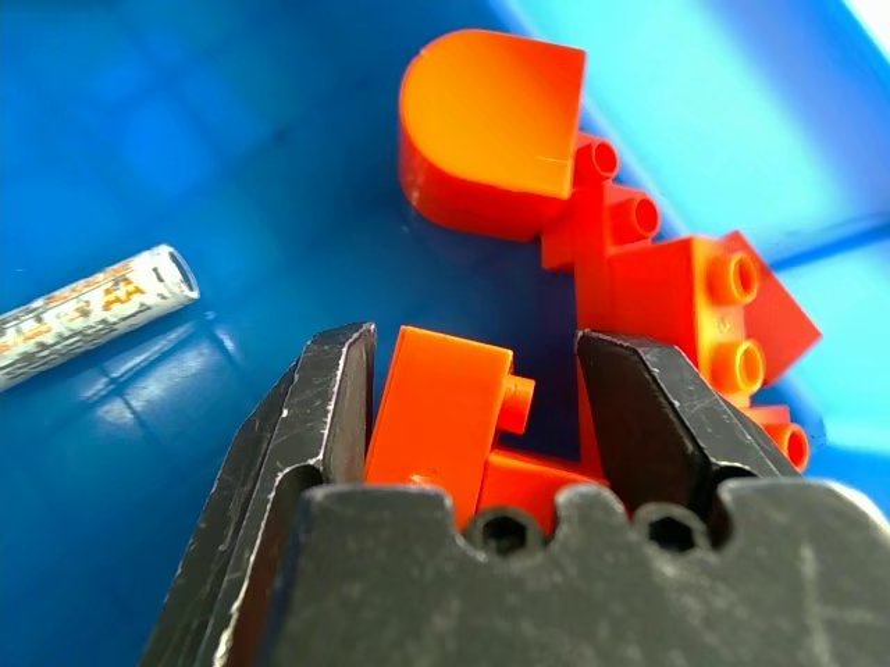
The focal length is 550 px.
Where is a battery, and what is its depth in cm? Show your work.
Pixel: (153, 284)
Opposite edges: (73, 283), (101, 342)
Size in the image = √((101 - 73)² + (342 - 283)²) = 65 px
Actual size ≈ 1.3 cm
Distance from the camera = focal length × actual size / size in the image = 550 × 1.3 / 65 = 11.0 cm
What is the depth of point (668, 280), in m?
0.097
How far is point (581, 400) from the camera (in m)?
0.109
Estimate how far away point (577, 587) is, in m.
0.049
